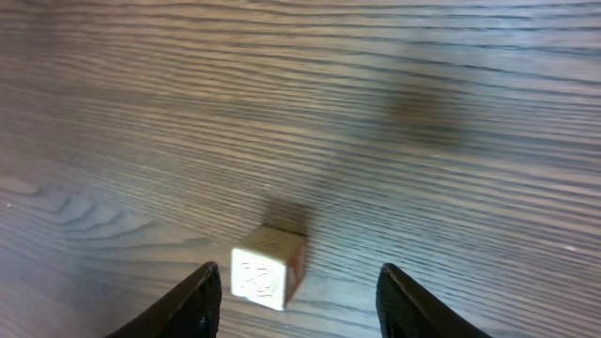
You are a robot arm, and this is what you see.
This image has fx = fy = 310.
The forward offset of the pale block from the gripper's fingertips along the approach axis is 50 mm.
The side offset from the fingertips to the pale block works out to 14 mm left.
